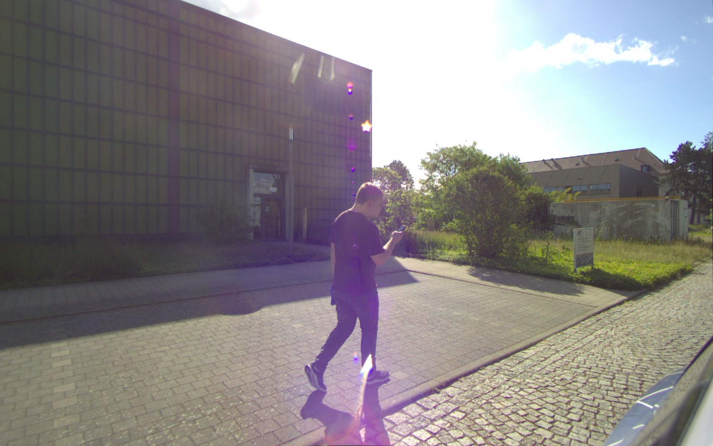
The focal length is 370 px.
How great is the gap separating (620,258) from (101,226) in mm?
18959

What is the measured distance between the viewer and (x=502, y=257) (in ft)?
41.1

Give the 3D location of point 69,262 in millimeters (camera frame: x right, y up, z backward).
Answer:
(-5967, -886, -7795)

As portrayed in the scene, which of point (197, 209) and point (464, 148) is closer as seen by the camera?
point (197, 209)

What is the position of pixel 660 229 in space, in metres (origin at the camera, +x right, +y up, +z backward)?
(16.14, -0.53, -19.31)

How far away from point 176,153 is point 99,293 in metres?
10.4

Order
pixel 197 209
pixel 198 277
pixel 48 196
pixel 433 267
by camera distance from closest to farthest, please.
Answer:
1. pixel 198 277
2. pixel 433 267
3. pixel 48 196
4. pixel 197 209

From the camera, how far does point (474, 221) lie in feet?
41.1

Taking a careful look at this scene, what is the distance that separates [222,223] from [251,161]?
5.02 m

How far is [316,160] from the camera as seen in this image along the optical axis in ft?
66.7

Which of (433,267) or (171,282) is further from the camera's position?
(433,267)

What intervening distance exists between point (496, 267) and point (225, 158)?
1257cm

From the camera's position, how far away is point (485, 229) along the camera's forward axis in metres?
12.6

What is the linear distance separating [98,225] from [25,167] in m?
2.84

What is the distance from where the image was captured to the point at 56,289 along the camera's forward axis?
22.9 feet

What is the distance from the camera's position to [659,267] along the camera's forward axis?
415 inches

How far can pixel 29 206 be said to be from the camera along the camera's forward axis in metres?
12.6

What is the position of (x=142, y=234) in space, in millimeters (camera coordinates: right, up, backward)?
(-8424, -620, -14809)

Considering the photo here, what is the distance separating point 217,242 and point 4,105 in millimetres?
8080

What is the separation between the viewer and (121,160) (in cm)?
1440

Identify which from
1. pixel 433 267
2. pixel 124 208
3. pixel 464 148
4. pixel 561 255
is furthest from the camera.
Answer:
pixel 464 148

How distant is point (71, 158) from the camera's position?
1339 centimetres

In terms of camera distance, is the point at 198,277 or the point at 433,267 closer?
the point at 198,277
